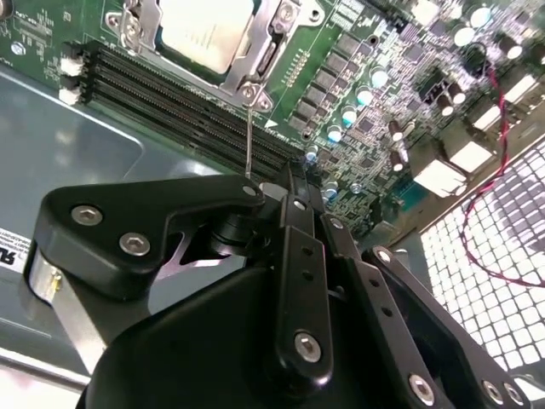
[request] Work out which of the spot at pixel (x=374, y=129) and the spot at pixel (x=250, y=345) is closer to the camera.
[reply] spot at pixel (x=250, y=345)
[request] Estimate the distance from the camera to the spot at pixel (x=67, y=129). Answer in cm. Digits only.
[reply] 20.6
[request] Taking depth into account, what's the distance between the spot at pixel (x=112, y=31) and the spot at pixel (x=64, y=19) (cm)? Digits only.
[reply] 2.9
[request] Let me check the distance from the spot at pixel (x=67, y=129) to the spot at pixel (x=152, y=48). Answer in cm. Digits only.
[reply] 7.5
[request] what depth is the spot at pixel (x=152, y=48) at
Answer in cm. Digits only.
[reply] 18.4
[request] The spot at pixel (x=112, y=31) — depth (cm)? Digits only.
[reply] 18.6
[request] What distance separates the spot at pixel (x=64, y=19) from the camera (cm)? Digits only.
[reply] 18.7
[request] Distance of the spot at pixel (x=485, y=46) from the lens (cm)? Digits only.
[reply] 16.2
